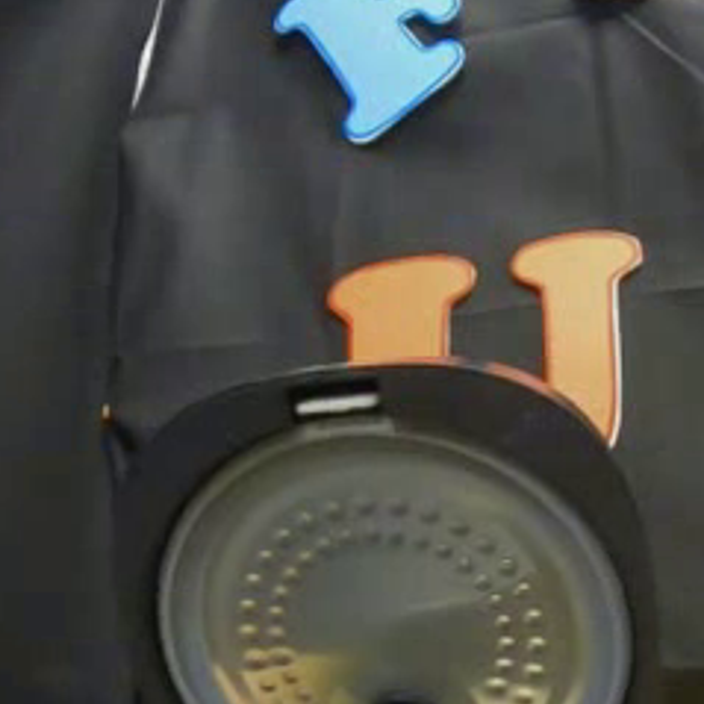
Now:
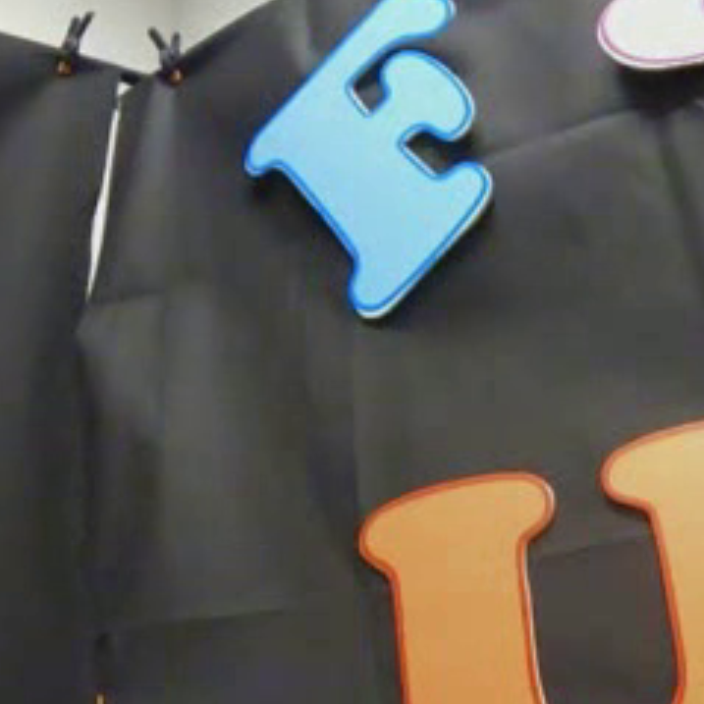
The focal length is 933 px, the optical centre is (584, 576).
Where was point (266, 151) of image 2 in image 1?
[292, 16]
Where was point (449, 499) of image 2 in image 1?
[398, 270]
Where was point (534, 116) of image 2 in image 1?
[504, 12]
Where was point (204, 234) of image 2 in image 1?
[233, 71]
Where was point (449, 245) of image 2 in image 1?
[424, 98]
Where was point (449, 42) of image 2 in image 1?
out of view
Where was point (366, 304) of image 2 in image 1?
[355, 134]
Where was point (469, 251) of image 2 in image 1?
[439, 103]
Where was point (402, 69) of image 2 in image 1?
out of view
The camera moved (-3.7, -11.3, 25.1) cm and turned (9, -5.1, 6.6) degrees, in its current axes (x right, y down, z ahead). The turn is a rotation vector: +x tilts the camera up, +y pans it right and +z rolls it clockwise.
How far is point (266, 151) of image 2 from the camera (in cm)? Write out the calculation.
In image 1: (292, 16)
Lens distortion: too large to triangulate
Estimated depth: about 77.1 cm
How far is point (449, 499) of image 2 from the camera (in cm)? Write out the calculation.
In image 1: (398, 270)
Lens distortion: too large to triangulate
Estimated depth: about 65.1 cm
